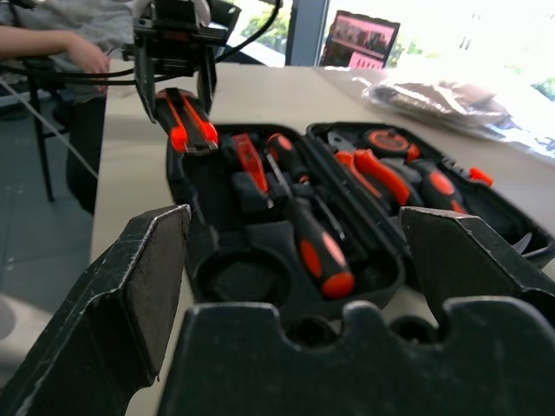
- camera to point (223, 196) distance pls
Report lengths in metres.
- 0.295 metres.
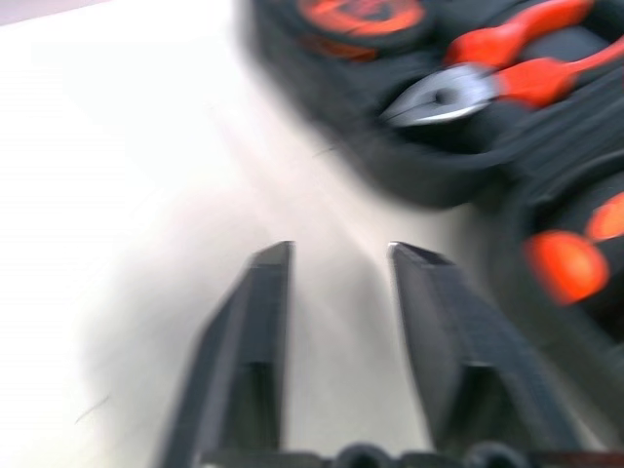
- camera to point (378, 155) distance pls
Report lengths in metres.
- 0.121 metres.
